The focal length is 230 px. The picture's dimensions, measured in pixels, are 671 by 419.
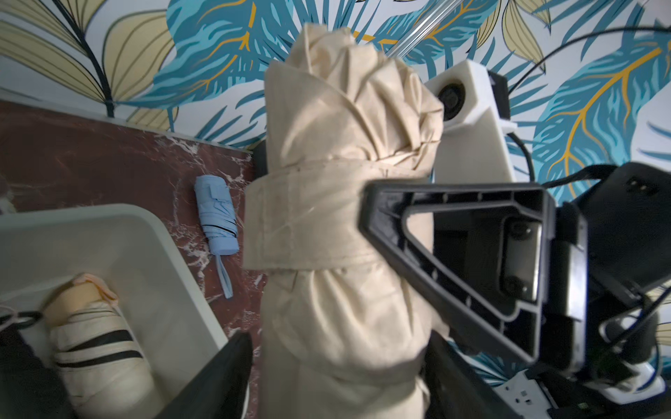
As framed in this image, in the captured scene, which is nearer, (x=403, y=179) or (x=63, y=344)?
(x=403, y=179)

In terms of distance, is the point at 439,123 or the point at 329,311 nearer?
the point at 329,311

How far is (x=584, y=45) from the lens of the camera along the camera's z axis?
560 millimetres

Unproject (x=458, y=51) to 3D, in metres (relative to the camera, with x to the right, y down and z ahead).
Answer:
(0.356, -0.425, 0.678)

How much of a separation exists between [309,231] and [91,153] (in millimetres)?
475

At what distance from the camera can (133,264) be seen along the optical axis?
0.24 metres

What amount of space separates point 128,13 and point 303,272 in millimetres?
487

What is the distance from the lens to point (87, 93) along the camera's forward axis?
39.1 centimetres

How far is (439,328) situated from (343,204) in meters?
0.06

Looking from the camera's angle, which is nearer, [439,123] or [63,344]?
[439,123]

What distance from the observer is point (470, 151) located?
142 millimetres

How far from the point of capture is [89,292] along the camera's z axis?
0.24 meters

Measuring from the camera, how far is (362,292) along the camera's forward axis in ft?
0.23

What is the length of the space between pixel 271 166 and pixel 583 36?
86.4 cm

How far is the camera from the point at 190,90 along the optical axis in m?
0.49

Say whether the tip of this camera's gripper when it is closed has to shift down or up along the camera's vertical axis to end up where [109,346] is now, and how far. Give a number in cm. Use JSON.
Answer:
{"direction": "down", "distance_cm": 7.2}

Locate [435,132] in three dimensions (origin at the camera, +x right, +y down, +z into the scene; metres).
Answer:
(0.039, -0.027, 0.090)

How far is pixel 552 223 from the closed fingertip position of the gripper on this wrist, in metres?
0.10

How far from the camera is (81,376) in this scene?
209 millimetres

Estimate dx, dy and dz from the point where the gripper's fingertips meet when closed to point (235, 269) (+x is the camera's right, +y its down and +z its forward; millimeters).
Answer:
(-193, 60, 361)

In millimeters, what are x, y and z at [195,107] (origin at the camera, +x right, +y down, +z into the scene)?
(-311, -213, 525)

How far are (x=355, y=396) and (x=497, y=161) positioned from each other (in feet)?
0.43

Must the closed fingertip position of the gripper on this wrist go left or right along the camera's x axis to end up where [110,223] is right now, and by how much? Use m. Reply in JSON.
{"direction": "left", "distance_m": 0.199}

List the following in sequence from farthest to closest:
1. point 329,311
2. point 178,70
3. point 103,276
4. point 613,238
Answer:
point 178,70 > point 103,276 > point 613,238 > point 329,311

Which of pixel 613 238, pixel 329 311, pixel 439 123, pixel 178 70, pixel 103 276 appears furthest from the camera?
pixel 178 70

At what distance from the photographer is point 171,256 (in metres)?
0.23

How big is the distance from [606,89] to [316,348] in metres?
0.85
